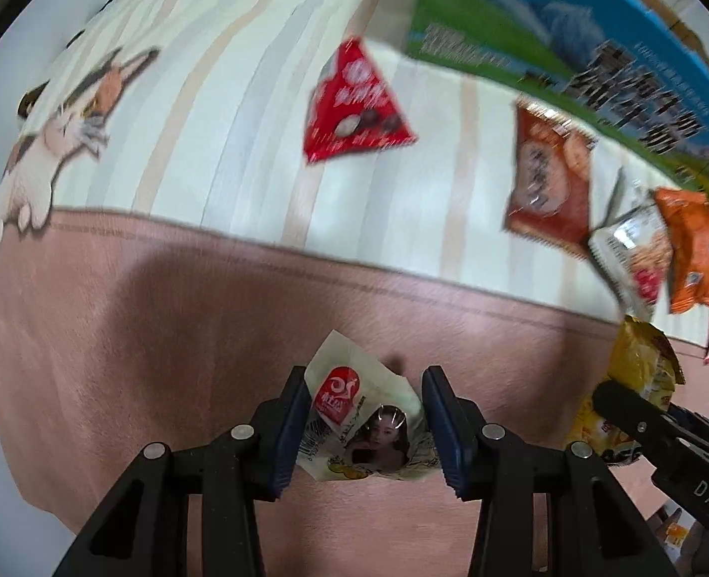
Q1. Distance of point (200, 150) from the lens?
a. 100 mm
b. 156 mm
A1. b.

Q2. How far does the camera sit from point (457, 117)?
a. 162 mm
b. 253 mm
A2. a.

Q3. Give the depth of point (550, 286) relative to the camera.
a. 266 mm
b. 152 mm
A3. b.

Q4. ok so point (193, 118) and point (283, 530), which one is further away from the camera in this shot
a. point (283, 530)
b. point (193, 118)
A4. b.

Q5. please estimate depth for point (259, 362)
a. 55 mm
b. 89 mm
c. 146 mm
A5. c.

Q6. What's the distance from my viewpoint to point (557, 439)?
a. 75 mm
b. 143 mm
A6. b.

